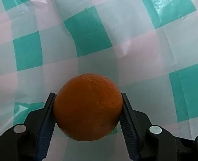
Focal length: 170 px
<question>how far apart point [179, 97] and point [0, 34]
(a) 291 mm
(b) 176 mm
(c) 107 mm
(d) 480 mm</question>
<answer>(a) 291 mm</answer>
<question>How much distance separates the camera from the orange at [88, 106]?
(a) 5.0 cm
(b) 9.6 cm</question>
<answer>(b) 9.6 cm</answer>
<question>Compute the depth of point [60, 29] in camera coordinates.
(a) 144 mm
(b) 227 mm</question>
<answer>(b) 227 mm</answer>
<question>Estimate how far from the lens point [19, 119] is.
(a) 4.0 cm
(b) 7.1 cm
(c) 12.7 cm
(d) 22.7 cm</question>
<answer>(d) 22.7 cm</answer>
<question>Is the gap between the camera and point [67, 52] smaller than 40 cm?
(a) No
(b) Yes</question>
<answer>(b) Yes</answer>
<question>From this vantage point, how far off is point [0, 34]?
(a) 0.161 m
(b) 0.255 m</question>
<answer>(b) 0.255 m</answer>
